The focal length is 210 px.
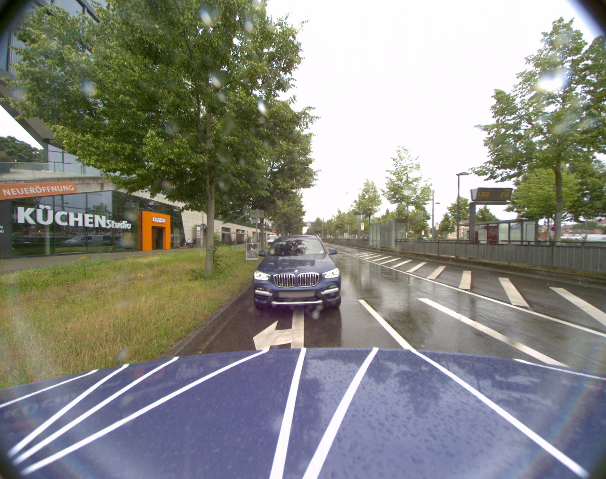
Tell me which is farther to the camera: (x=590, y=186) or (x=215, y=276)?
(x=590, y=186)

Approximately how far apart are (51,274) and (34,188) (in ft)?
34.3

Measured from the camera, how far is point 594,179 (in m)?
23.8

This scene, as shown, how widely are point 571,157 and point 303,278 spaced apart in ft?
28.7

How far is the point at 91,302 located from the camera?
14.9 feet

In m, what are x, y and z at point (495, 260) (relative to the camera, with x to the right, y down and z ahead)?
(8.04, 0.80, 8.93)

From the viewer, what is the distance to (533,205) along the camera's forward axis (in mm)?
18782

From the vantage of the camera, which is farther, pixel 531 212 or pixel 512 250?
pixel 531 212

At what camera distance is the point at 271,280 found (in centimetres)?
404

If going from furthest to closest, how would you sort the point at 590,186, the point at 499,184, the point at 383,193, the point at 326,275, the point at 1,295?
the point at 590,186 > the point at 383,193 > the point at 499,184 > the point at 1,295 > the point at 326,275

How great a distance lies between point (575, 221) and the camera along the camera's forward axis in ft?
84.9

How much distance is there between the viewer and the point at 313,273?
4118mm

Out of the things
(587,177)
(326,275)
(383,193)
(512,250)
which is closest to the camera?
(326,275)

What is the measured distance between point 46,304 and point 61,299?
0.97 feet

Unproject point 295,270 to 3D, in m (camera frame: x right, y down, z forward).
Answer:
(-0.18, 0.58, 4.35)

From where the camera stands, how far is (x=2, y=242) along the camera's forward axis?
11750mm

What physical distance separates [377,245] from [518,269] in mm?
15280

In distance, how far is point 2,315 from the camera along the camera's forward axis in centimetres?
397

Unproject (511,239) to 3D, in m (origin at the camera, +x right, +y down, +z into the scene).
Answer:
(20.46, -0.25, 21.00)

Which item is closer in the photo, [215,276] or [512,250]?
[215,276]

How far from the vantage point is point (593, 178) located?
950 inches

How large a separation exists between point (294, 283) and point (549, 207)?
79.6 feet

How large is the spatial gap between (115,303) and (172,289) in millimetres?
1447
